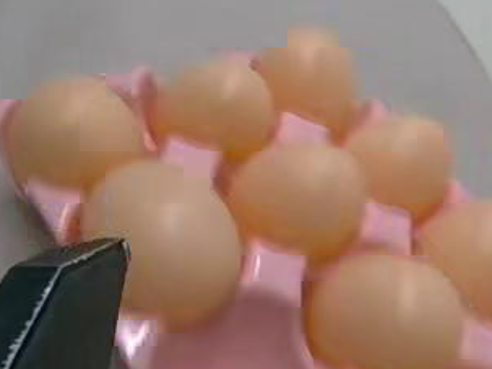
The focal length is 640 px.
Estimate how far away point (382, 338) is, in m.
0.153
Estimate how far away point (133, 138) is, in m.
0.173
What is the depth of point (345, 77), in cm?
22.3
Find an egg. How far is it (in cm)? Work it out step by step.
Location: (177, 228)
Edge pixels: (123, 168), (209, 315)
Apparent span = √((209 - 123)² + (315 - 168)²) = 170 px
Physical span ≈ 4.1 cm
Distance from the camera = focal length · physical span / apparent span = 640 · 4.1 / 170 = 15.4 cm
